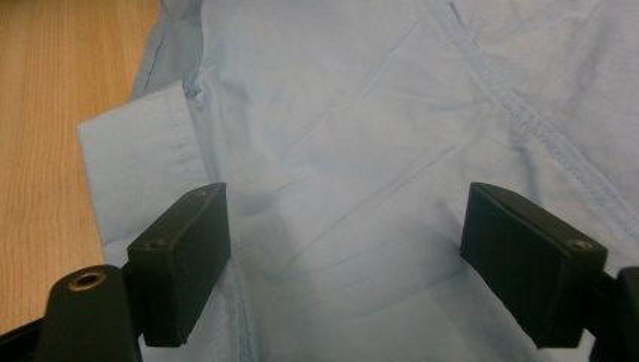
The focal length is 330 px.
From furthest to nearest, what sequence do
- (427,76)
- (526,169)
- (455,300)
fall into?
(427,76) > (526,169) > (455,300)

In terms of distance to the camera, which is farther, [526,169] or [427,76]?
[427,76]

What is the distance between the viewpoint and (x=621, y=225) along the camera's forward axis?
106 mm

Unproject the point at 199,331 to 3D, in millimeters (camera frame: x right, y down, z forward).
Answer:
(-32, 40, 88)

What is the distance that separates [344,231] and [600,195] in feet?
0.286

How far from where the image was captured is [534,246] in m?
0.065

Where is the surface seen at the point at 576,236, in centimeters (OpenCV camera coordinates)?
(4.9, 1.0, 6.2)

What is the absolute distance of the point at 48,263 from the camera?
0.394ft

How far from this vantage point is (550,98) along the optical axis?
12.6 cm

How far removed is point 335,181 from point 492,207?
0.059m

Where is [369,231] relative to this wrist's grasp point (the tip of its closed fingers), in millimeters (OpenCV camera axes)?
(9, 11, 1)

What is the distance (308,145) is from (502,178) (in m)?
0.075

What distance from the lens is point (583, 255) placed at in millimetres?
58

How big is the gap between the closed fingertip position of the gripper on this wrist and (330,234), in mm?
13

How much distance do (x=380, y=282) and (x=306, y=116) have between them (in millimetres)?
75

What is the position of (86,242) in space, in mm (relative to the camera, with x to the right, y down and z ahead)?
(-88, 23, 124)

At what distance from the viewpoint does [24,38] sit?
0.193 metres

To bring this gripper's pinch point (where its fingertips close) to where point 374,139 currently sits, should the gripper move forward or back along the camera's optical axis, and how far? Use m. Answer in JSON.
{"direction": "forward", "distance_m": 0.022}

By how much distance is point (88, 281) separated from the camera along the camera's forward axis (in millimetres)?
61

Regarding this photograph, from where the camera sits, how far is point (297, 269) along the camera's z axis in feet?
0.354

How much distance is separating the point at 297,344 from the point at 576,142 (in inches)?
4.67

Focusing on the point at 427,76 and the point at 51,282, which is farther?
the point at 427,76

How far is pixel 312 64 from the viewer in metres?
0.158

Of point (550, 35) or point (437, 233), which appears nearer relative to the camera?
point (437, 233)

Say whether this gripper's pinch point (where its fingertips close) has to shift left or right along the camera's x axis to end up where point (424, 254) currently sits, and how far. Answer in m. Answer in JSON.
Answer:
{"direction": "right", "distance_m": 0.026}

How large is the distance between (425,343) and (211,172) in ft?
0.316

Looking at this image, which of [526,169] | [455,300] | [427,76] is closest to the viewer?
[455,300]
